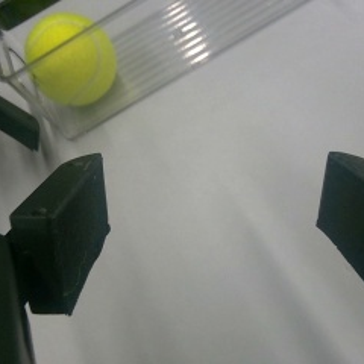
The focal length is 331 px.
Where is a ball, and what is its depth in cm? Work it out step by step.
Pixel: (72, 58)
Edges: (35, 78), (108, 38)
Span in pixels = sqrt((108 - 35)^2 + (78 - 38)^2) = 83 px
Actual span ≈ 5.8 cm
Distance = focal length * actual span / span in pixels = 331 * 5.8 / 83 = 23.1 cm
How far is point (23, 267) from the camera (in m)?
0.071
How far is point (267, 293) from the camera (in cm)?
17.4
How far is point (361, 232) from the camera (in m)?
0.085
